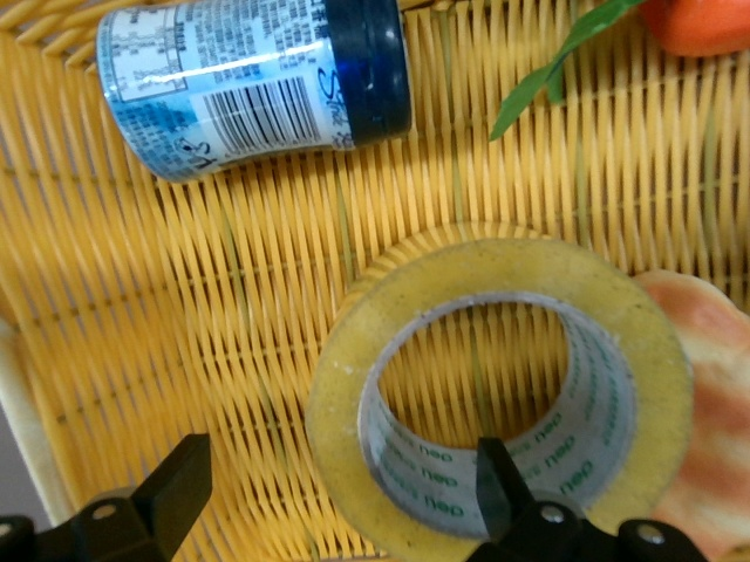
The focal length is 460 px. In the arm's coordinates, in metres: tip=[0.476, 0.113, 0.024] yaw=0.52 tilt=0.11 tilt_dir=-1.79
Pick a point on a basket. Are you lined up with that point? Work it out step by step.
Basket: at (168, 309)
Where the gripper would land: (348, 447)
Offset right in the picture ≈ -0.074 m
Offset up in the picture ≈ 0.046 m
Picture right, in the arm's axes = (cos(yaw), sin(yaw)) = (cos(0.52), sin(0.52)) = (0.868, 0.497)
Picture up, in the arm's axes = (-sin(yaw), cos(yaw)) = (-0.497, 0.868)
Move = offset right · picture right + offset up · picture up = -0.074 · (0.868, 0.497) + 0.046 · (-0.497, 0.868) = (-0.087, 0.003) m
Target = tip + move = (0.476, 0.113) + (-0.087, 0.003) = (0.389, 0.116) m
Distance to move = √((-0.087)² + 0.003²) = 0.087 m
Lined up (within 0.02 m)? 0.087 ≥ 0.02, so no
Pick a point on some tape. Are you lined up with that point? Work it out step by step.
Tape: at (607, 445)
Where the gripper would land: (348, 447)
Offset right in the picture ≈ 0.084 m
Offset up in the picture ≈ 0.010 m
Picture right, in the arm's axes = (cos(yaw), sin(yaw)) = (cos(0.52), sin(0.52)) = (0.868, 0.497)
Picture up, in the arm's axes = (-sin(yaw), cos(yaw)) = (-0.497, 0.868)
Move = offset right · picture right + offset up · picture up = 0.084 · (0.868, 0.497) + 0.010 · (-0.497, 0.868) = (0.068, 0.050) m
Target = tip + move = (0.476, 0.113) + (0.068, 0.050) = (0.544, 0.163) m
Distance to move = √(0.068² + 0.050²) = 0.084 m
Lined up (within 0.02 m)? 0.084 ≥ 0.02, so no
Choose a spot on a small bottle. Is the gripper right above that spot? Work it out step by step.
Small bottle: at (215, 84)
Where the gripper would land: (348, 447)
Offset right in the picture ≈ -0.028 m
Offset up in the picture ≈ 0.118 m
Picture right, in the arm's axes = (cos(yaw), sin(yaw)) = (cos(0.52), sin(0.52)) = (0.868, 0.497)
Picture up, in the arm's axes = (-sin(yaw), cos(yaw)) = (-0.497, 0.868)
Move = offset right · picture right + offset up · picture up = -0.028 · (0.868, 0.497) + 0.118 · (-0.497, 0.868) = (-0.083, 0.089) m
Target = tip + move = (0.476, 0.113) + (-0.083, 0.089) = (0.393, 0.202) m
Distance to move = √((-0.083)² + 0.089²) = 0.122 m
Lined up (within 0.02 m)? 0.122 ≥ 0.02, so no
